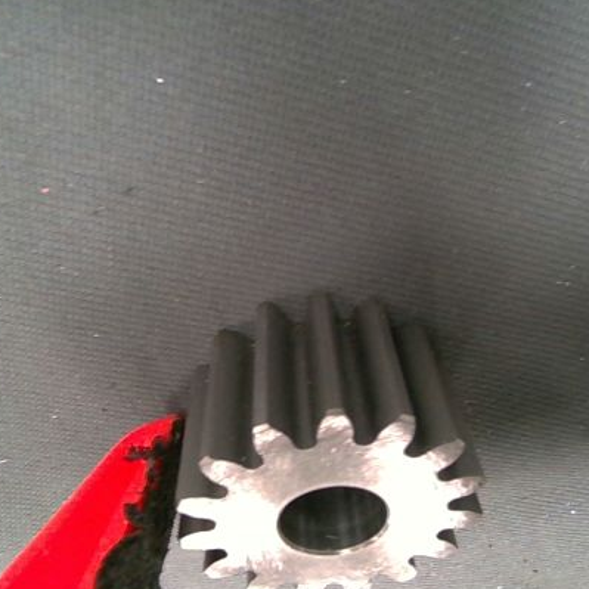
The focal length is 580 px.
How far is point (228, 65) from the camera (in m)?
0.064
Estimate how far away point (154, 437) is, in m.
0.082
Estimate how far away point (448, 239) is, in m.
0.079
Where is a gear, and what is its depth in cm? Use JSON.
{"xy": [329, 471], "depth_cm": 7.0}
